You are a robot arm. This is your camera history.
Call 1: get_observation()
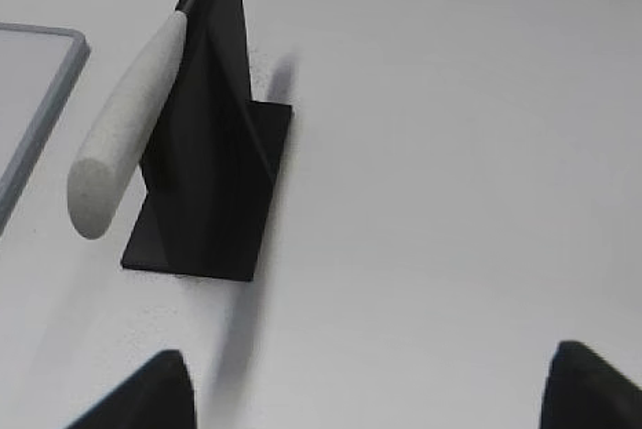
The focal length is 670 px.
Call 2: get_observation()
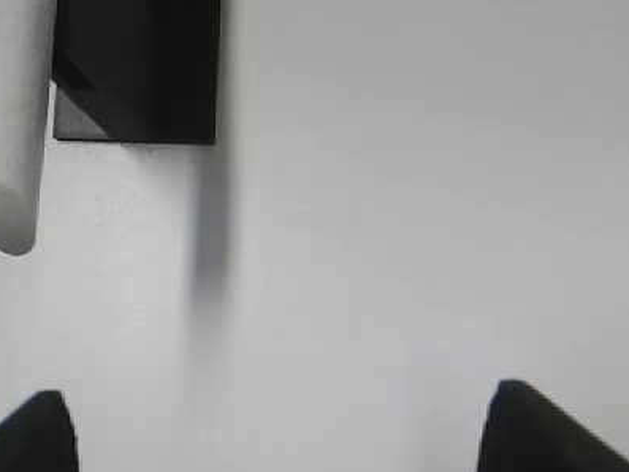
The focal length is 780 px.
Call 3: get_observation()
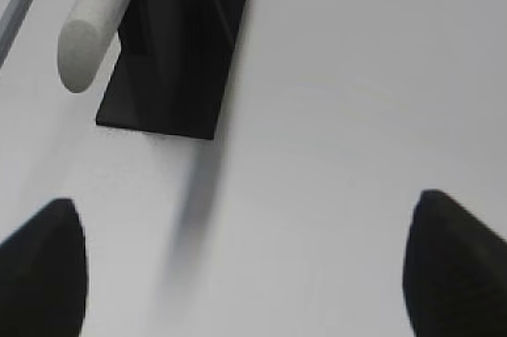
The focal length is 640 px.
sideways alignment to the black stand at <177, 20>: 39 mm to the left.
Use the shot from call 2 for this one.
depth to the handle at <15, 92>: 231 mm.
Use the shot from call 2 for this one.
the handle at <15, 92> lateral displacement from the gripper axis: 76 mm to the left.
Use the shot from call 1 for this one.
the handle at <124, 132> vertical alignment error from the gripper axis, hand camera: 6 mm up.
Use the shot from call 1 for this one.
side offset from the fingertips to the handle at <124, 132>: 96 mm to the left.
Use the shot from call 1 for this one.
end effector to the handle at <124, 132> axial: 172 mm.
